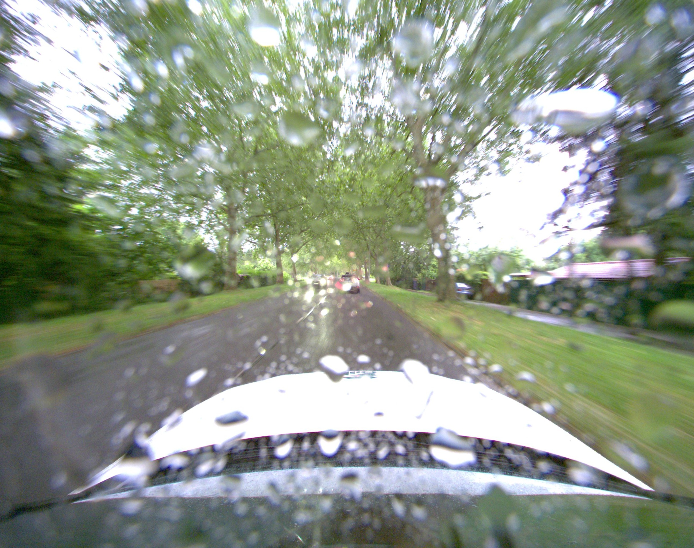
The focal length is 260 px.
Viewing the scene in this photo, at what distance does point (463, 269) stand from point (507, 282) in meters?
6.98

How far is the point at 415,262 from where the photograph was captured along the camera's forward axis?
4385 centimetres

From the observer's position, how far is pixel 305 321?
326 inches

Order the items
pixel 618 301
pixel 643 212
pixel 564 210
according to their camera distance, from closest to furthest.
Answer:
pixel 643 212 → pixel 618 301 → pixel 564 210

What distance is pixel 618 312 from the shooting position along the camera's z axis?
1043 cm

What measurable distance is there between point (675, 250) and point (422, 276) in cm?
3079

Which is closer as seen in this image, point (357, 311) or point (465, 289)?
point (357, 311)

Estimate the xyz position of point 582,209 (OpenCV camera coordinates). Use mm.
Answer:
(12440, -3326, 13991)

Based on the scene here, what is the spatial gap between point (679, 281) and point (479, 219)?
8.92m

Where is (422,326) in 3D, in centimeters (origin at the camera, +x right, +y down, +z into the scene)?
(200, 149, 731)

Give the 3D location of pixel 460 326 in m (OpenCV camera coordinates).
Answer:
(2.74, 1.35, 6.55)

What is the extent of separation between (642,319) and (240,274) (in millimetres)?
36431

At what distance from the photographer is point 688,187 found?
7.08 m

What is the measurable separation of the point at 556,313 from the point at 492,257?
15790 millimetres

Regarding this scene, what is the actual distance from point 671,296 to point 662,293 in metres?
0.23

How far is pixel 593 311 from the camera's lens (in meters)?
11.5

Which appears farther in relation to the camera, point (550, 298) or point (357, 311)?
point (550, 298)

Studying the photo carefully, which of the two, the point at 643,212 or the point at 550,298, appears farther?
the point at 550,298

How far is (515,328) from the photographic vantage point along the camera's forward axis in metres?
6.85

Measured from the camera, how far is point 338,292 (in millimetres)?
20454

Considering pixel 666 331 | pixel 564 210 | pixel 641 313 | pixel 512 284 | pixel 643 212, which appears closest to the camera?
pixel 643 212

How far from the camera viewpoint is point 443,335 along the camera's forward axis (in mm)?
5908

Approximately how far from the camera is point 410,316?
29.0ft
